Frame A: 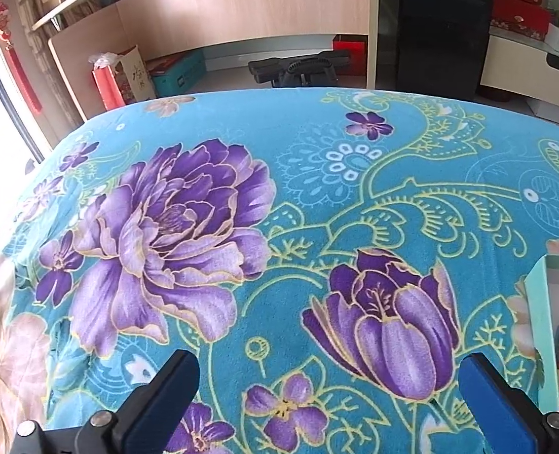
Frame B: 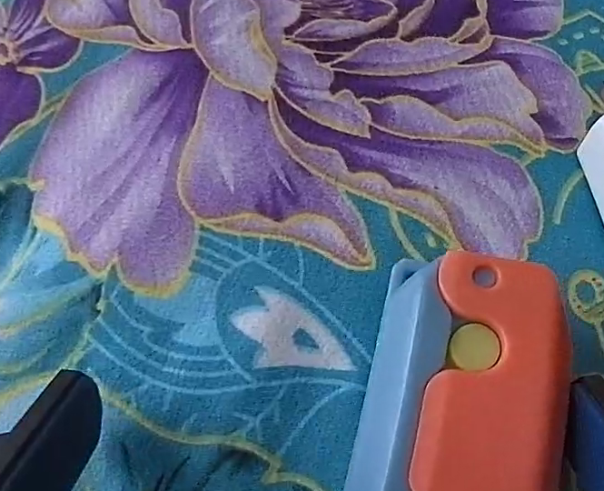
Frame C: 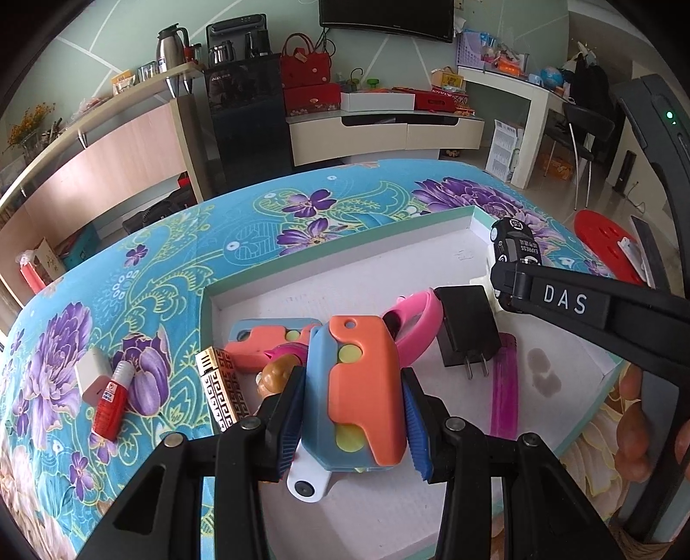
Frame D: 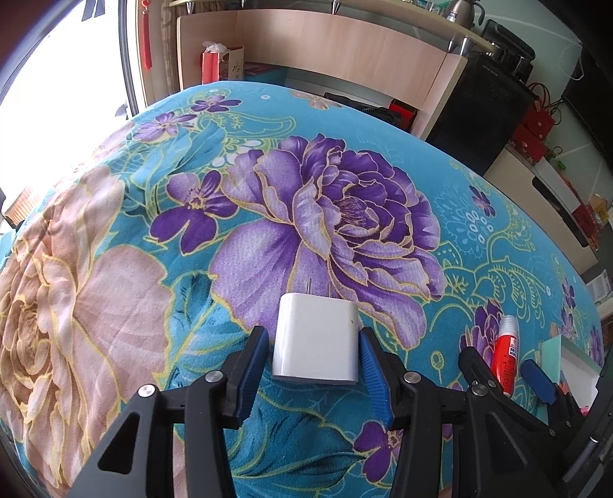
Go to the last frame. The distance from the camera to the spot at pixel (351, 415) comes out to 4.4 inches.
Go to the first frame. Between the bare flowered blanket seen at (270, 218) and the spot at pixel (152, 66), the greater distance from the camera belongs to the spot at pixel (152, 66).
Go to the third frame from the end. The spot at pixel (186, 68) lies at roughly 6.6 inches from the camera.
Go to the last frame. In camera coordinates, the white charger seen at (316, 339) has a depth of 4.3 inches.
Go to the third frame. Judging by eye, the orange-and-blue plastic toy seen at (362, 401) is 3.7 inches from the camera.
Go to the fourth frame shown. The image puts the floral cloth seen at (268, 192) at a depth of 6.8 inches.
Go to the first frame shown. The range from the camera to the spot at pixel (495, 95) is 41.0 inches.
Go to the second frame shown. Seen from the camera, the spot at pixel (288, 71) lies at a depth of 6.4 inches.
